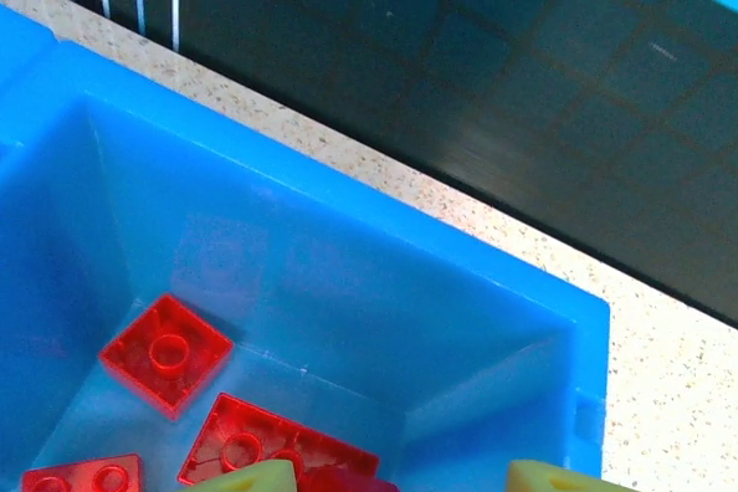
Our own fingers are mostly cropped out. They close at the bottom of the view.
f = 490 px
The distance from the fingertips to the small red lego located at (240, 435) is 9.4 centimeters.
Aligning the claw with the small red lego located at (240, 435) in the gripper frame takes 5.5 centimeters left and 4.4 centimeters down.
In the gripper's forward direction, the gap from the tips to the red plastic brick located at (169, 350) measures 8.2 centimeters.
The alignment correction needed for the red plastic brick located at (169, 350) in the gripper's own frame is 8.3 centimeters left and 2.1 centimeters down.
